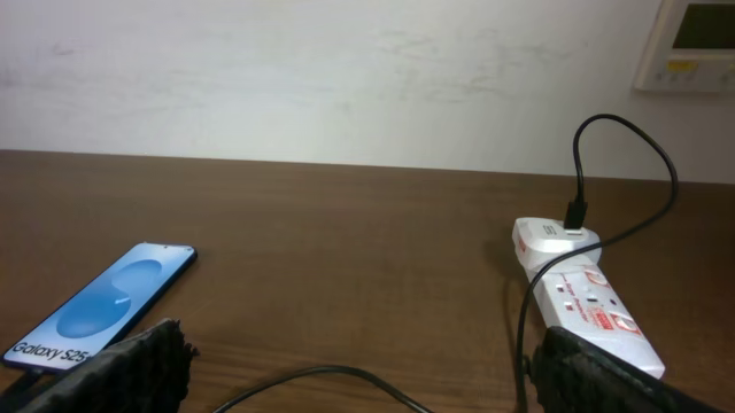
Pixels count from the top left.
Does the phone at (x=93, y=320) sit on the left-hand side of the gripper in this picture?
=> Yep.
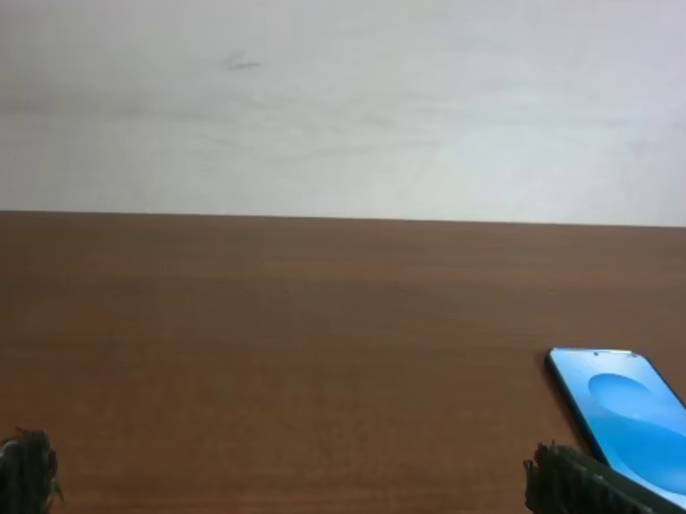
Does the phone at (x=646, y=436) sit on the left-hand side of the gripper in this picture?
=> Nope.
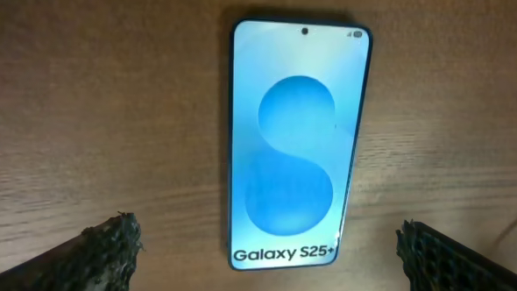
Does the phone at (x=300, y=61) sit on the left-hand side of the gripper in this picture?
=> Nope.
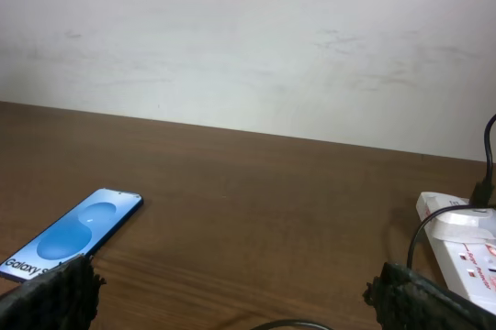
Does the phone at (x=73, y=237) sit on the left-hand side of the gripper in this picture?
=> Yep.
